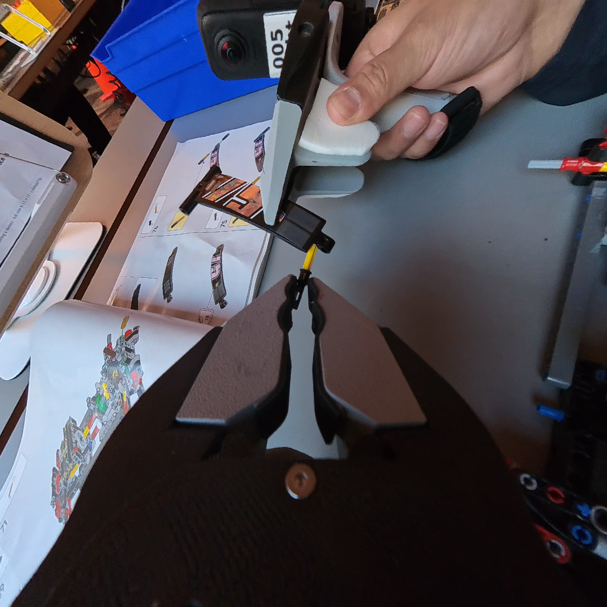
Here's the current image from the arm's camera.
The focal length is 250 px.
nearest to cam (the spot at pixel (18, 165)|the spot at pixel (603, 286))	The spot at pixel (603, 286).
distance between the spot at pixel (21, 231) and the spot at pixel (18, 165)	0.075 m.
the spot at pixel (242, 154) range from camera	0.292 m.
